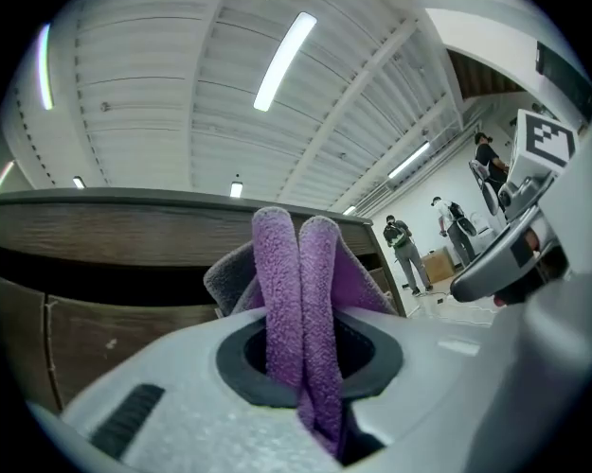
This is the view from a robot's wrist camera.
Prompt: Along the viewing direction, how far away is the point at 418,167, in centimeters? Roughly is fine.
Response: The point at 418,167 is at a depth of 317 cm.

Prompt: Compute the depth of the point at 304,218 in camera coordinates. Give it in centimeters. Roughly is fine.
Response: The point at 304,218 is at a depth of 16 cm.

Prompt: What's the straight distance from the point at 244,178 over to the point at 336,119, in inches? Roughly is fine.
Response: Going straight from the point at 244,178 to the point at 336,119 covers 76 in.

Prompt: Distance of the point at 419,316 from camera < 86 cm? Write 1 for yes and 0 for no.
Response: 0

